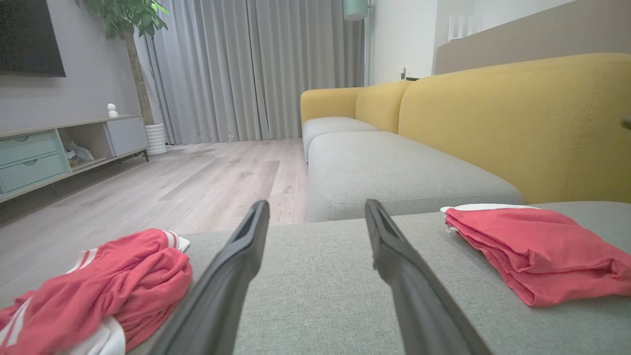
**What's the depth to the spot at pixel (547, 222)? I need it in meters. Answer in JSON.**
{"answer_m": 0.274}

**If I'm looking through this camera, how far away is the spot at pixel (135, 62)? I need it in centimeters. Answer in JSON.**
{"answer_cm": 259.5}

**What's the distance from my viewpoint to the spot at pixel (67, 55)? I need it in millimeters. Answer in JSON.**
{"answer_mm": 1997}

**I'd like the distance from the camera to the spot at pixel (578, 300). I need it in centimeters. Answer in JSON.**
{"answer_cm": 22.2}

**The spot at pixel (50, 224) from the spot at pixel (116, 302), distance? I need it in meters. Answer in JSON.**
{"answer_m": 1.715}

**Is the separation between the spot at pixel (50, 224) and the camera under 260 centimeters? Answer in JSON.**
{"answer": true}

